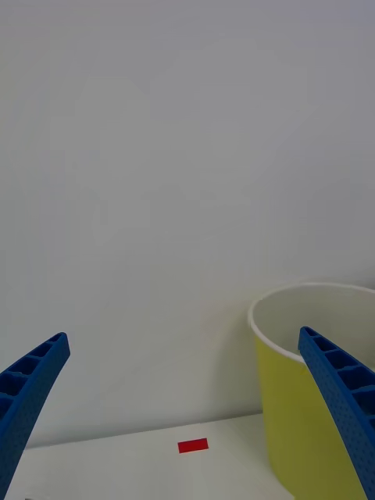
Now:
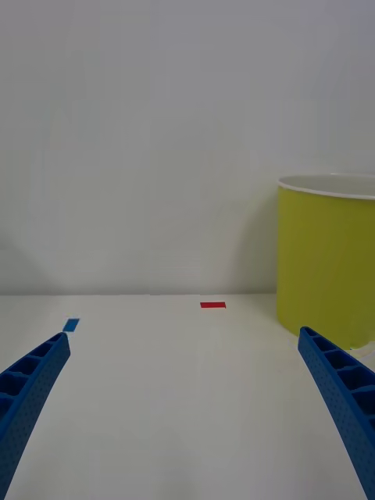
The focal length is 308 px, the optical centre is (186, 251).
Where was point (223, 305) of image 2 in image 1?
[205, 443]
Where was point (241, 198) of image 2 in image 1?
[211, 320]
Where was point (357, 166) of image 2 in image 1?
[334, 270]
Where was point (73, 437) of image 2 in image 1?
out of view
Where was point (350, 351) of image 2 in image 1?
out of view
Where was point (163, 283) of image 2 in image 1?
[133, 419]
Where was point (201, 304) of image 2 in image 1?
[181, 445]
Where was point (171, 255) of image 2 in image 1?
[138, 390]
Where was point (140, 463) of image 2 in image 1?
out of view
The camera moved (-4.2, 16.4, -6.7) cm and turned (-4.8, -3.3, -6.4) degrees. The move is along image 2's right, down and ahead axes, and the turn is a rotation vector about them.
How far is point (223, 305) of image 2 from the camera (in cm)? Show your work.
Same point in image 1: (205, 443)
Lens distortion: small
Corrected for the turn = (205, 443) rotated by (4.8, 3.3, 6.4) degrees = (202, 411)
Parallax in y = 411 - 305 = 106 px
Pixels from centre = 411 - 251 = 160 px
Depth = (focal length * move down - pixels from centre * move ahead) / parallax = (308 * 16.4 - 160 * (-6.7)) / 106 = (5051.2 - (-1072)) / 106 = 6123.2 / 106 = 57.8 cm
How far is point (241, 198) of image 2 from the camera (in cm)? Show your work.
Same point in image 1: (211, 320)
Lens distortion: small
Corrected for the turn = (211, 320) rotated by (4.8, 3.3, 6.4) degrees = (222, 297)
Parallax in y = 297 - 198 = 99 px
Pixels from centre = 297 - 251 = 46 px
Depth = (focal length * move down - pixels from centre * move ahead) / parallax = (308 * 16.4 - 46 * (-6.7)) / 99 = (5051.2 - (-308.2)) / 99 = 5359.4 / 99 = 54.1 cm
